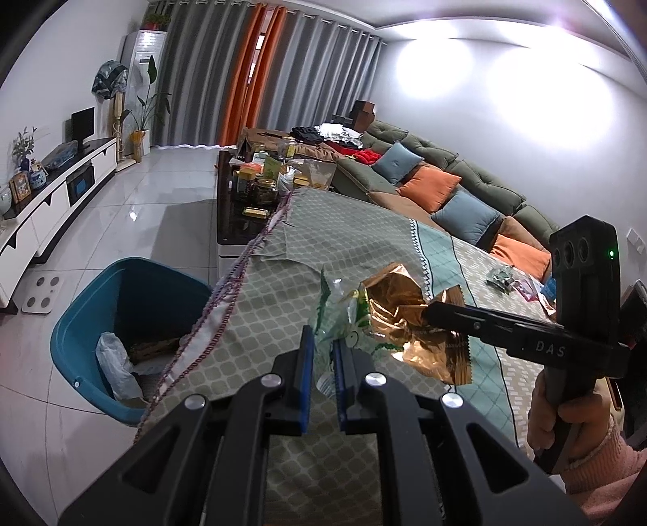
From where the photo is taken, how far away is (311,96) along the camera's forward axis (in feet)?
9.615

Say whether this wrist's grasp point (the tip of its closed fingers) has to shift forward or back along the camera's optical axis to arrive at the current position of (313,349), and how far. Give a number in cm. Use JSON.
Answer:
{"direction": "back", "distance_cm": 3.2}

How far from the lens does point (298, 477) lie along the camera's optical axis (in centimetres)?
10.8

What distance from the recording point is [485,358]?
23.3 centimetres

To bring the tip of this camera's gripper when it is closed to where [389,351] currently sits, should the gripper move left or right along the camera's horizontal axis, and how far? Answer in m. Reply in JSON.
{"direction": "right", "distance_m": 0.040}

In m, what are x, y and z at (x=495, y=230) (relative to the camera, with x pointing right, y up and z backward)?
(1.162, 0.270, -1.398)

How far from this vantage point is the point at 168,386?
12.8 centimetres

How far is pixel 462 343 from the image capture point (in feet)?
0.502

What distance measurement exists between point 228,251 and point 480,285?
0.727m

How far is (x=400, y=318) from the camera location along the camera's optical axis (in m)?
0.169

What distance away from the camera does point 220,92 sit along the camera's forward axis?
8.059 ft

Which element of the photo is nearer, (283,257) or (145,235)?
(283,257)

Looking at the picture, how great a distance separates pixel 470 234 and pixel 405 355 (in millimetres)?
1610

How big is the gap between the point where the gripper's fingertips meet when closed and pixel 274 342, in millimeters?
62

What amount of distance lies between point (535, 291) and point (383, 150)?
2.359 m

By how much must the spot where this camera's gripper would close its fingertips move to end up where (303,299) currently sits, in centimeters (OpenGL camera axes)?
(-1.9, 0.8, -9.1)

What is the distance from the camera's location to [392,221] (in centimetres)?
42.5

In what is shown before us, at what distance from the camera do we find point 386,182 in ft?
6.651

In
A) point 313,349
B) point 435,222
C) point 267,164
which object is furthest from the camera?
point 435,222

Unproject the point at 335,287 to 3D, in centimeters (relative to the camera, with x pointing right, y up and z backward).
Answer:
(0.6, -1.0, -13.6)

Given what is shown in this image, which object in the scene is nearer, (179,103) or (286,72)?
(179,103)

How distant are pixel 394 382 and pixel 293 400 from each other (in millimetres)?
34

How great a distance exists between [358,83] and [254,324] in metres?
4.013

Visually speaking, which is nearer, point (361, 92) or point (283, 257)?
point (283, 257)

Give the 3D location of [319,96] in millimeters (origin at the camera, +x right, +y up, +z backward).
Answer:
(-83, 2519, -3004)

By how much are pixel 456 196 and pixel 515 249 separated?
61.6 cm

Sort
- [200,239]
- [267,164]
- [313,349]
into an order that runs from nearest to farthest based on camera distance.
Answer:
[313,349] → [267,164] → [200,239]
